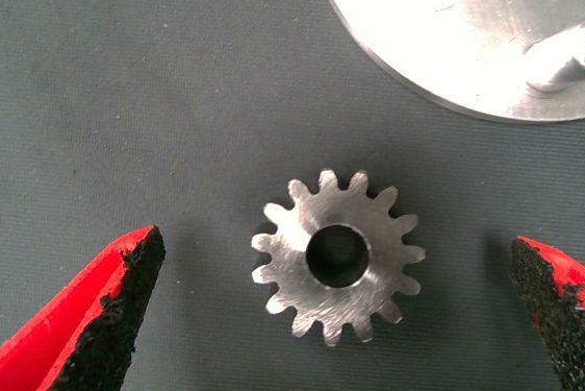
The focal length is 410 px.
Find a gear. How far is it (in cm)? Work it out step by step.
Position in the image: (335, 304)
Opposite edges: (336, 175), (340, 333)
Apparent size = √((340 − 336)² + (333 − 175)²) = 158 px
Actual size ≈ 3.6 cm
Distance from the camera = focal length × actual size / apparent size = 410 × 3.6 / 158 = 9.3 cm
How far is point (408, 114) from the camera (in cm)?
12.0
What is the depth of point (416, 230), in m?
0.12
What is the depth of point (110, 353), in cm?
7.2
